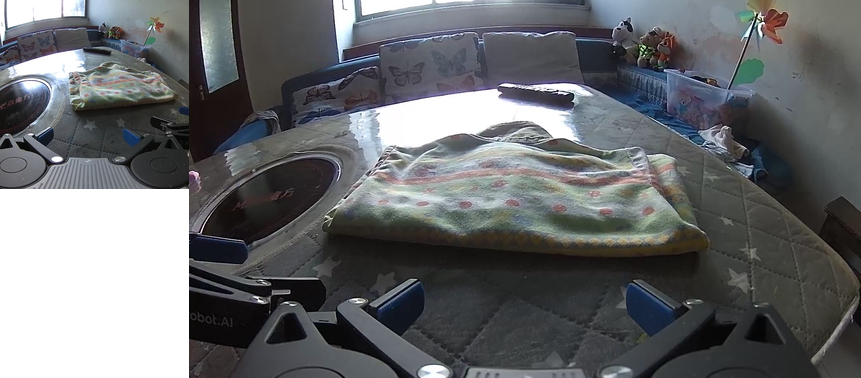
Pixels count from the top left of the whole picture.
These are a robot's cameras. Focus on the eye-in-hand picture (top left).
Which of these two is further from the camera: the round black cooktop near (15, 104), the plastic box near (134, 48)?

the plastic box

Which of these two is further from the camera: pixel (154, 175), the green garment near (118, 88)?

the green garment near (118, 88)

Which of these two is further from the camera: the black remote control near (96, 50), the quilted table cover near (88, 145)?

the black remote control

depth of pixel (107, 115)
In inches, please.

8.5 inches

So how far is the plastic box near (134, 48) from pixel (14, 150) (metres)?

1.645 metres

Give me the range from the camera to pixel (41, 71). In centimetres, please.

37.1 centimetres

